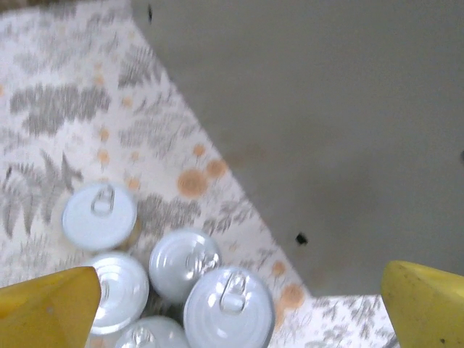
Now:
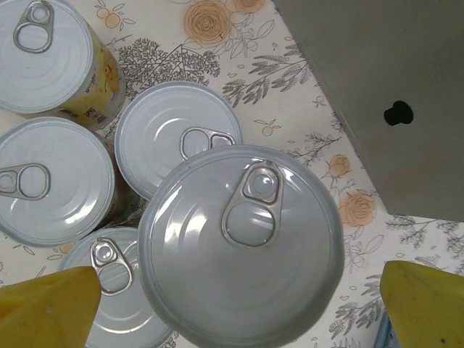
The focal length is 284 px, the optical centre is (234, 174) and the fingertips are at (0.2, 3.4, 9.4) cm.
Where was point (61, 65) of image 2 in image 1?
[117, 221]
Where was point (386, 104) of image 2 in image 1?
[295, 234]
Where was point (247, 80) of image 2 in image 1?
[218, 217]
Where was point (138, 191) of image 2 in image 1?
[162, 292]
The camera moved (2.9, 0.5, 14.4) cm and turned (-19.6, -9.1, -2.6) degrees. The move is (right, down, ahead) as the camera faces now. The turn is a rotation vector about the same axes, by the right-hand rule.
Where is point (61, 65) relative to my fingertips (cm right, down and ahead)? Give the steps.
Match in image 1: (117, 221)
Lens distortion: small
Without the rotation = (117, 221) rotated by (19.6, 9.1, 2.6) degrees = (167, 119)
Shift in x = 167 - 61 = 106 px
Pixels from centre = 167 - 234 = -67 px
Depth = (focal length · move right - pixels from centre · move ahead) / shift = (284 · 2.9 - (-67) · 14.4) / 106 = (823.6 - (-964.8)) / 106 = 1788.4 / 106 = 16.9 cm
Right of the camera ≈ -10.5 cm
Down from the camera ≈ -6.6 cm
Offset = (right, down, depth) - fingertips = (-10.5, -6.6, 16.9) - (0.2, 3.4, 9.4) = (-10.7, -10.0, 7.5) cm
Between the fingers? no
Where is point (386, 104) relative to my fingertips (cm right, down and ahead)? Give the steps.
Match in image 1: (295, 234)
Lens distortion: small
Without the rotation = (295, 234) rotated by (19.6, 9.1, 2.6) degrees = (343, 140)
Shift in x = 343 - 386 = -43 px
Pixels from centre = 343 - 234 = 109 px
Depth = (focal length · move right - pixels from centre · move ahead) / shift = (284 · 2.9 - 109 · 14.4) / (-43) = (823.6 - 1569.6) / (-43) = -746 / (-43) = 17.3 cm
Right of the camera = (x - centre x) · depth / focal length = (386 - 234) · 17.3 / 284 = 9.3 cm
Down from the camera = (y - centre y) · depth / focal length = (104 - 174) · 17.3 / 284 = -4.3 cm
Offset = (right, down, depth) - fingertips = (9.3, -4.3, 17.3) - (0.2, 3.4, 9.4) = (9.1, -7.7, 7.9) cm
Between the fingers? no
